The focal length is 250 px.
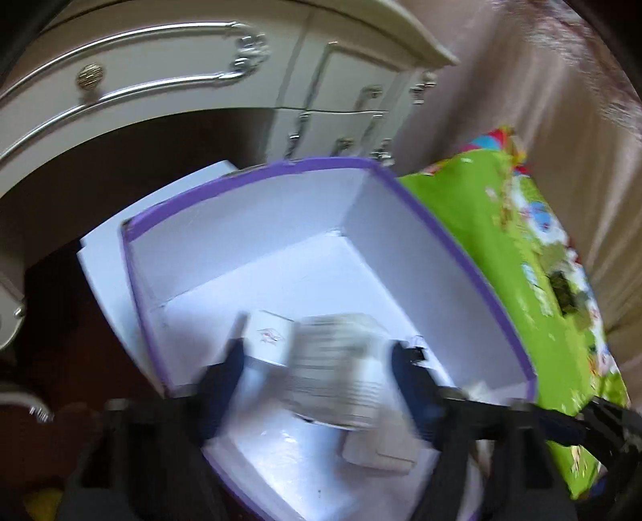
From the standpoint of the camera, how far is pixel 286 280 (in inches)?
10.37

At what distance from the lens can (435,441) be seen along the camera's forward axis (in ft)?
0.204

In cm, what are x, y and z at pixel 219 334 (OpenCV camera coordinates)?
(-9.0, 5.3, 21.3)

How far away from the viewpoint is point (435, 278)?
239mm

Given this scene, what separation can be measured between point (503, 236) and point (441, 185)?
137 mm

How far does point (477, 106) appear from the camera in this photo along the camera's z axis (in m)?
0.437

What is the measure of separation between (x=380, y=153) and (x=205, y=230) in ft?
1.621

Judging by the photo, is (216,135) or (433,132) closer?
(216,135)

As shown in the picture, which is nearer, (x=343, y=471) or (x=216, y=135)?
(x=343, y=471)

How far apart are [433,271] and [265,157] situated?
10.90 inches

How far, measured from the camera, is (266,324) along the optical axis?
0.622ft

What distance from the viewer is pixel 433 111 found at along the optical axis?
1.758 ft

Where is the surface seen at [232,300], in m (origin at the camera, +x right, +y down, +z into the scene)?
(-0.082, 0.023, 0.233)

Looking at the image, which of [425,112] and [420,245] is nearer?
[420,245]

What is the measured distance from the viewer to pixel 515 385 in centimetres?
18.3

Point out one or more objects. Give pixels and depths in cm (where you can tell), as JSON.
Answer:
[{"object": "blurred barcode carton", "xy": [337, 384]}, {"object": "small white box", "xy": [269, 338], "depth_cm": 18.5}]

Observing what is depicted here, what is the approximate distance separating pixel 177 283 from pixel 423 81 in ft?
1.794

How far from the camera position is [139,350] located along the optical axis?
184 millimetres
